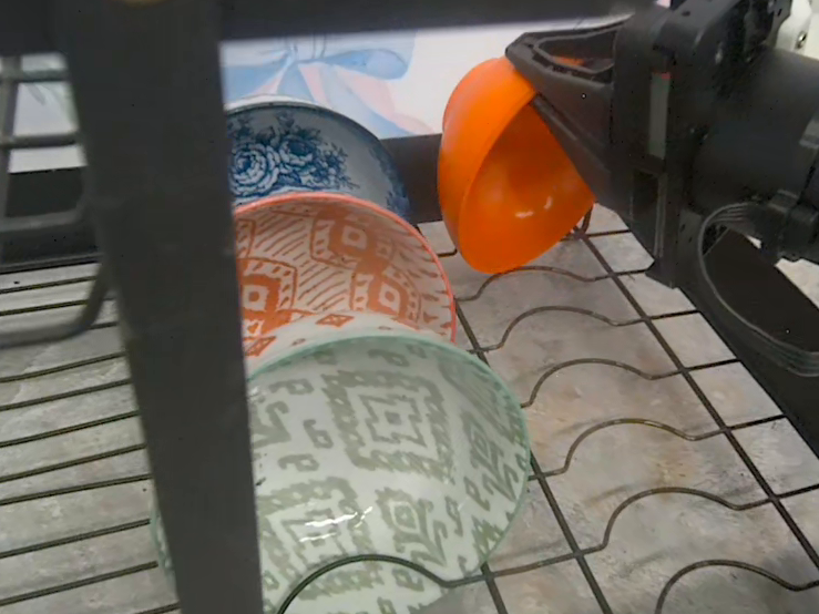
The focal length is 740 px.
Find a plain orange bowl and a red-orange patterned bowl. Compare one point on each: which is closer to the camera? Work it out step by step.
Plain orange bowl: pixel (503, 184), depth ~ 36.7 cm
Red-orange patterned bowl: pixel (334, 265), depth ~ 25.9 cm
Comparison: 25.9 < 36.7
Answer: red-orange patterned bowl
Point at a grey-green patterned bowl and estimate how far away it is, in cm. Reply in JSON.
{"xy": [382, 482], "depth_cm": 28.5}
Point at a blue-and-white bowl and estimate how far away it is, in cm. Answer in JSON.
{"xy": [299, 161], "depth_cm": 32.0}
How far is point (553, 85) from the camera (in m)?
0.286
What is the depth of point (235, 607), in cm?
11.5
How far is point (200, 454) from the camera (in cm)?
9.2
